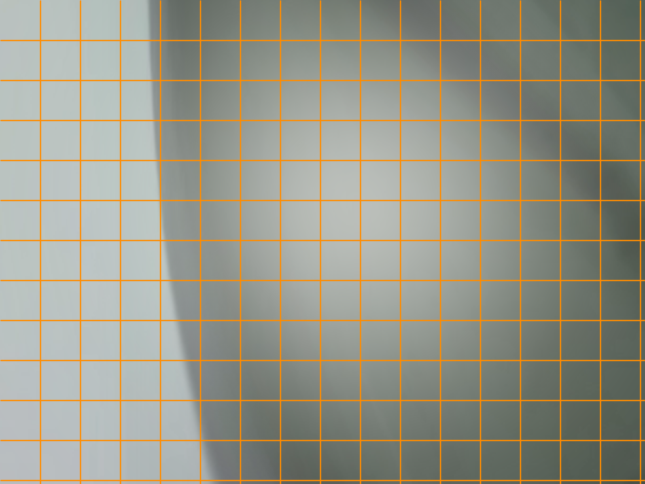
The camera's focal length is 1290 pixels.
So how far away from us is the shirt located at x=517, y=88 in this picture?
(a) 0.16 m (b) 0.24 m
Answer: b
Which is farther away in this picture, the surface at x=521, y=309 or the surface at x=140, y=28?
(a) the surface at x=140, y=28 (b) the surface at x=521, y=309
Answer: b
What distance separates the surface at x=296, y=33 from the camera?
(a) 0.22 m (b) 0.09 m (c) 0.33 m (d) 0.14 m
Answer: a
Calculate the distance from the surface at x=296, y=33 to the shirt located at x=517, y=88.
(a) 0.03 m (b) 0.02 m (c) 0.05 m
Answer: c
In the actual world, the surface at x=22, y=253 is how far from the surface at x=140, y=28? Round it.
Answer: 0.04 m
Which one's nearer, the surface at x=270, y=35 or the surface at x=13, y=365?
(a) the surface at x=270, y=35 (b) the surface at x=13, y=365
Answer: b
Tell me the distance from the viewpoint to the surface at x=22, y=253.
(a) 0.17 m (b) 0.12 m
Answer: a
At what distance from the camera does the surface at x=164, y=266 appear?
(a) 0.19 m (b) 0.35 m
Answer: a
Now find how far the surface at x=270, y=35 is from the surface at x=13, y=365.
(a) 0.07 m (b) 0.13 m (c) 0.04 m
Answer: a
